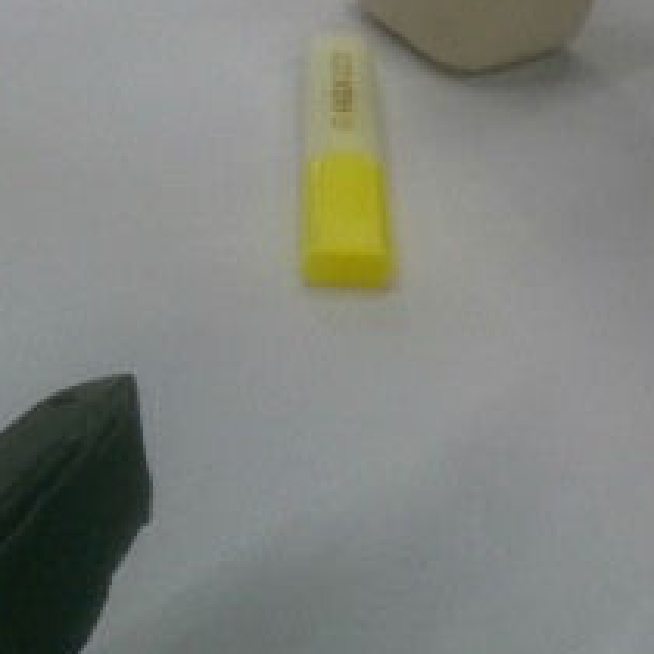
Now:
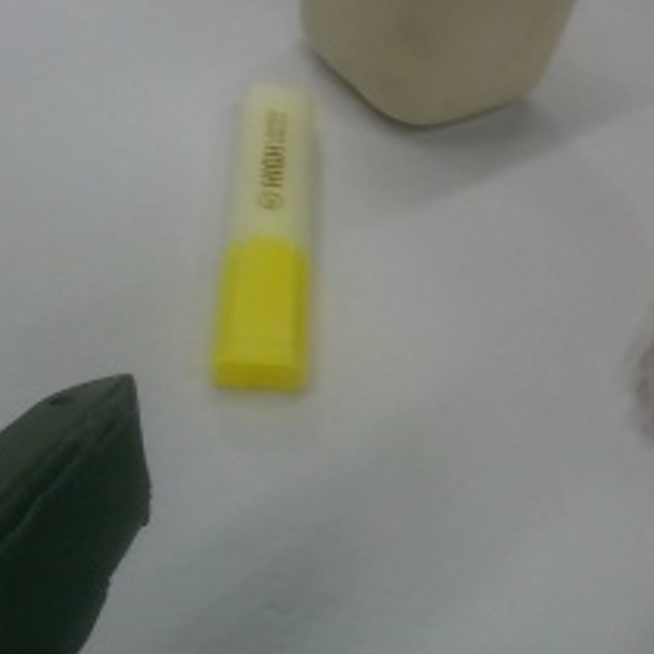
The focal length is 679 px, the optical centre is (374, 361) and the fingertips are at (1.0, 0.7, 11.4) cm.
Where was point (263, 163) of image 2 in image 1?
[333, 93]
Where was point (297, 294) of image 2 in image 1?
[379, 197]
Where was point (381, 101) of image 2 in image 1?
[434, 49]
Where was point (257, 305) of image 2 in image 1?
[342, 205]
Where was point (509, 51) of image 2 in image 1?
out of view
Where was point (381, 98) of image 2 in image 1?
[434, 46]
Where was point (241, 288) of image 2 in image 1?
[326, 191]
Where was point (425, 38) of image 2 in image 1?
out of view
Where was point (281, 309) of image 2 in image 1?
[366, 208]
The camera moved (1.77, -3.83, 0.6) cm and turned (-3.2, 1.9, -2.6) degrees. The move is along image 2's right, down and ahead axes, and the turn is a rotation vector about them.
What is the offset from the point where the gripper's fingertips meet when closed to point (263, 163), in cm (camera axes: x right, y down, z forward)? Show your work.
In image 1: (333, 93)
Lens distortion: small
With the camera's turn undone = (333, 93) rotated by (3.2, -1.9, 2.6) degrees = (322, 45)
Disparity in y = 45 - 163 = -118 px
Pixels from centre = 45 - 361 = -316 px
Depth = (focal length * move down - pixels from centre * move ahead) / disparity = (679 * (-3.83) - (-316) * 0.6) / (-118) = (-2600.57 - (-189.6)) / (-118) = -2410.97 / (-118) = 20.4 cm
Right of the camera = (x - centre x) * depth / focal length = (263 - 374) * 20.4 / 679 = -3.3 cm
Down from the camera = (y - centre y) * depth / focal length = (163 - 361) * 20.4 / 679 = -5.9 cm
From the fingertips = (right, down, depth) - fingertips = (-3.3, -5.9, 20.4) - (1.0, 0.7, 11.4) = (-4.3, -6.6, 9.0) cm
Between the fingers? no
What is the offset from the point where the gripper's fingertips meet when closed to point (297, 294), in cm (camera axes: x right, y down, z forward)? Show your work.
In image 1: (379, 197)
Lens distortion: small
With the camera's turn undone = (379, 197) rotated by (3.2, -1.9, 2.6) degrees = (365, 156)
Disparity in y = 156 - 294 = -138 px
Pixels from centre = 156 - 361 = -205 px
Depth = (focal length * move down - pixels from centre * move ahead) / disparity = (679 * (-3.83) - (-205) * 0.6) / (-138) = (-2600.57 - (-123)) / (-138) = -2477.57 / (-138) = 18.0 cm
Right of the camera = (x - centre x) * depth / focal length = (297 - 374) * 18.0 / 679 = -2.0 cm
Down from the camera = (y - centre y) * depth / focal length = (294 - 361) * 18.0 / 679 = -1.8 cm
From the fingertips = (right, down, depth) - fingertips = (-2.0, -1.8, 18.0) - (1.0, 0.7, 11.4) = (-3.0, -2.5, 6.6) cm
Between the fingers? no
